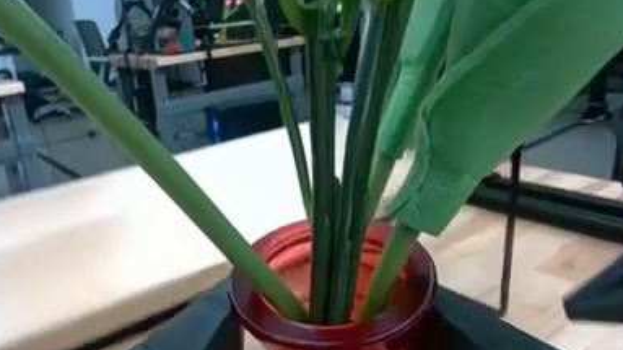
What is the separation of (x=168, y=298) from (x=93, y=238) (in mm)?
80

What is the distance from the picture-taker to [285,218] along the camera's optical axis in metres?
0.296

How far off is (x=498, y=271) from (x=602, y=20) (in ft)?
1.614

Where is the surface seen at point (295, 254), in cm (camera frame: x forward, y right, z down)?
(10.3, -0.3, 1.6)

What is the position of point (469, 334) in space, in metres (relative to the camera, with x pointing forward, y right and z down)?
(0.077, 0.023, 0.023)

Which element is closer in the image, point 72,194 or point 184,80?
point 72,194

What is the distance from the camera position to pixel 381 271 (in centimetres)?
9.4

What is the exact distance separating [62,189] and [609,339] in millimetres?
433

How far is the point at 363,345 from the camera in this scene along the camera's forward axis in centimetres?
8.6

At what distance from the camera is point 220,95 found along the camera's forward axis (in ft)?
11.337

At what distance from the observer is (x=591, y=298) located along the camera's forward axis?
0.905 ft

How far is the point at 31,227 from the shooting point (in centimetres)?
30.4

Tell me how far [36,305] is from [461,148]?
0.664 ft

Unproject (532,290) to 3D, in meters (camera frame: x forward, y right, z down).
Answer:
(0.491, 0.204, 0.107)

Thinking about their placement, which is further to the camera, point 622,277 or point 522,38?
point 622,277

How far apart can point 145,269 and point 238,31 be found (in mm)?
3536

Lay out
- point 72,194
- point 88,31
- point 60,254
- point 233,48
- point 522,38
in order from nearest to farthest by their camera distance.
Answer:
point 522,38 → point 60,254 → point 72,194 → point 233,48 → point 88,31

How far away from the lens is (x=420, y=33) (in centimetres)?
8.7

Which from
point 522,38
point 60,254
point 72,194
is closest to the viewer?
point 522,38

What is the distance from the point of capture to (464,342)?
7.6 cm

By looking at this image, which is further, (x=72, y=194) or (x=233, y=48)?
(x=233, y=48)

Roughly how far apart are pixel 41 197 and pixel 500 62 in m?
0.354

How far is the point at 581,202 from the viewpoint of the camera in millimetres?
646
